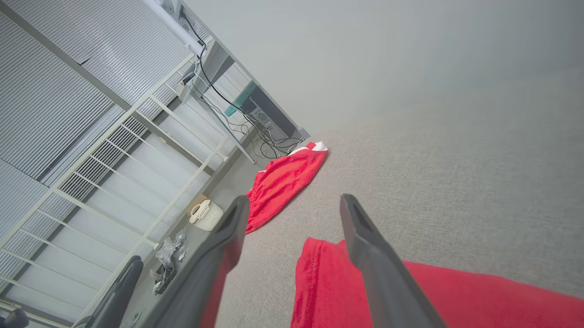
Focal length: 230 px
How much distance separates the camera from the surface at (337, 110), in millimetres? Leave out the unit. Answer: 841
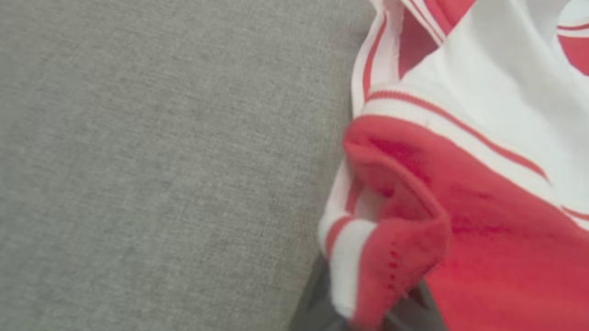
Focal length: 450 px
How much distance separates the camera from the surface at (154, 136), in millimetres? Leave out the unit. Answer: 148
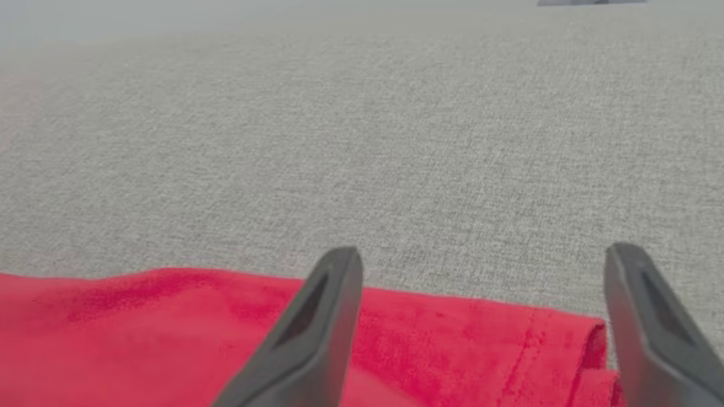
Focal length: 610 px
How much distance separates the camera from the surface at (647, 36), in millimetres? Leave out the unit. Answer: 287
